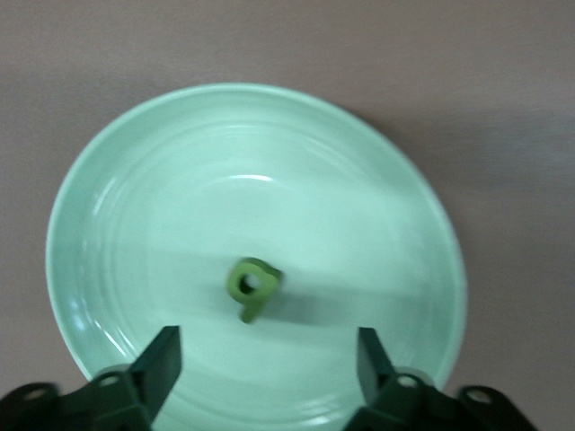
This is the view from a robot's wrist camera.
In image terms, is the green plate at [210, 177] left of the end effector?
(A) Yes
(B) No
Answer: A
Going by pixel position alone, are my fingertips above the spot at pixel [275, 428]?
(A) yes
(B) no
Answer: A
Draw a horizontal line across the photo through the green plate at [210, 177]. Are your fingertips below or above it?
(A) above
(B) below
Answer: B
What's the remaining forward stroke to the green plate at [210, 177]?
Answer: 1.5 centimeters.
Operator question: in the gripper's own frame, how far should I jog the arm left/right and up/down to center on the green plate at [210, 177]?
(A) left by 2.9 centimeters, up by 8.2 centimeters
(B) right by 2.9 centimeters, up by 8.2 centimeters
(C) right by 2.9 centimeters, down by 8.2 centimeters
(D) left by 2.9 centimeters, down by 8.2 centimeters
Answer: A
